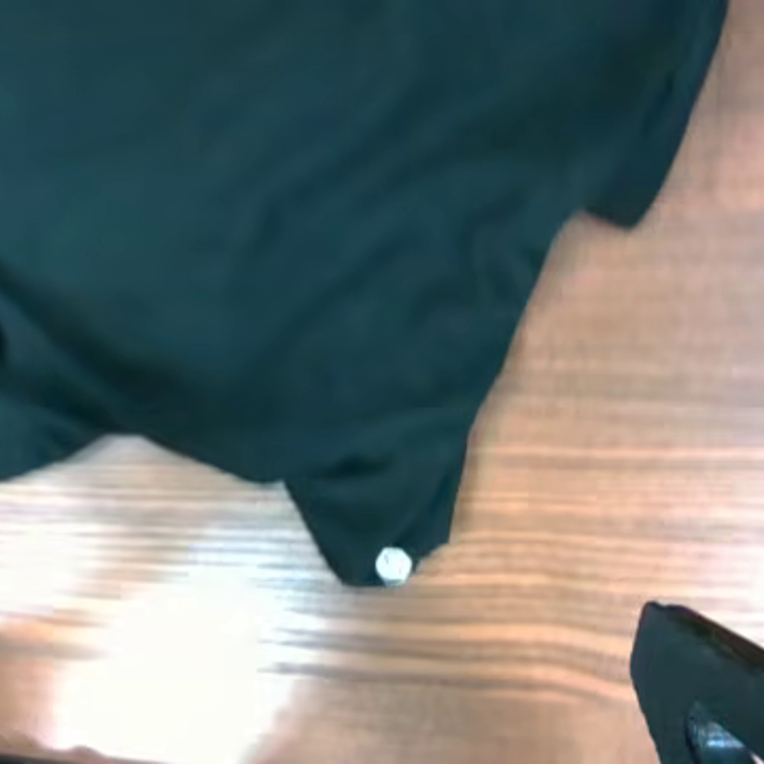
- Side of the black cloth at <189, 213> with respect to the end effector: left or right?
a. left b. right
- a. left
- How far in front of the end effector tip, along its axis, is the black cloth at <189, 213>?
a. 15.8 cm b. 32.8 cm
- b. 32.8 cm
